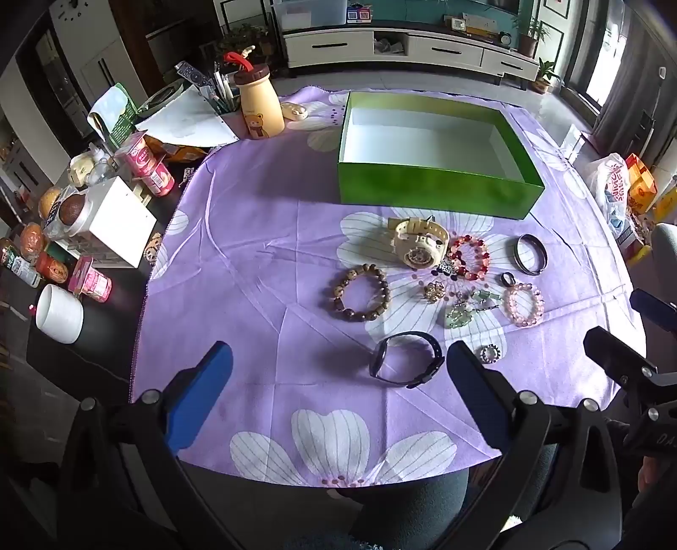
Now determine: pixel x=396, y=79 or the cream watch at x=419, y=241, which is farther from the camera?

pixel x=396, y=79

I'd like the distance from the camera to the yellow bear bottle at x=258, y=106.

approximately 37.5 cm

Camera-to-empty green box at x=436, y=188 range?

approximately 29.4 cm

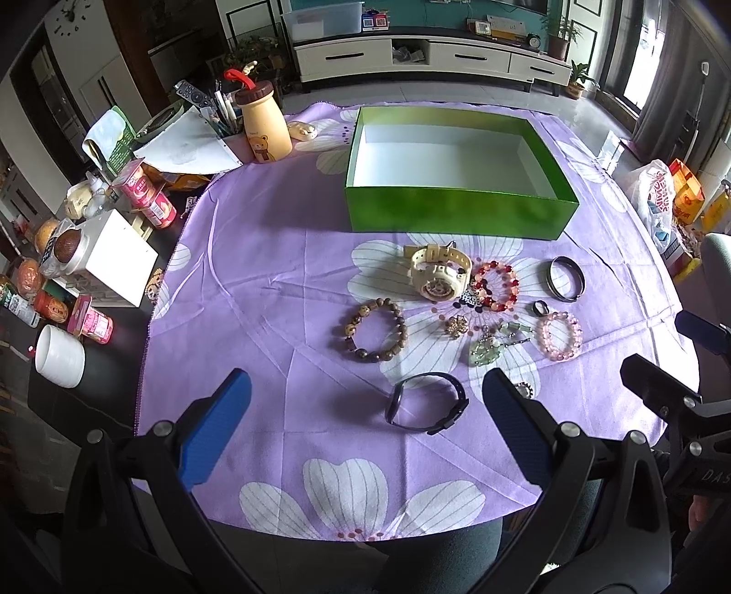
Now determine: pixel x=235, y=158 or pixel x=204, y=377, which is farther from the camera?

pixel x=235, y=158

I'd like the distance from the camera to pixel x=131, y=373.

approximately 27.0 cm

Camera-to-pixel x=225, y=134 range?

approximately 38.8 cm

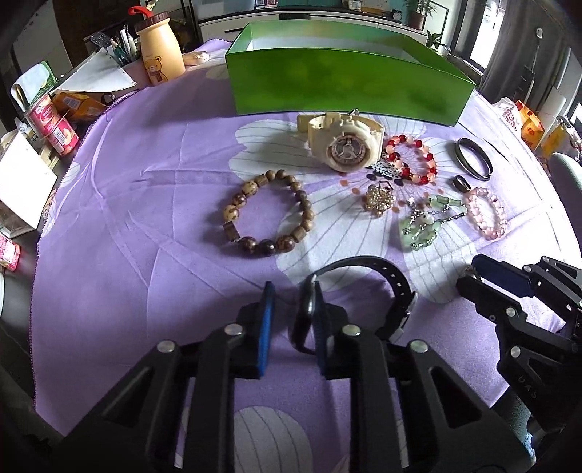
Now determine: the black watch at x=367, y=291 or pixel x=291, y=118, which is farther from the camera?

pixel x=291, y=118

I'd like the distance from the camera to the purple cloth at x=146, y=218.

approximately 15.3 cm

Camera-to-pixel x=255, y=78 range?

approximately 17.3 cm

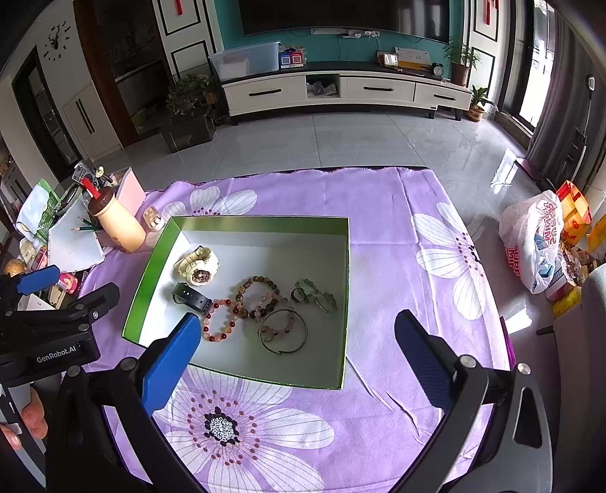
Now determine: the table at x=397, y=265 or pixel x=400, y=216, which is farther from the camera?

pixel x=400, y=216

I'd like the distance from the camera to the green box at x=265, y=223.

approximately 32.2 cm

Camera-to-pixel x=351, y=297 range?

approximately 30.9 cm

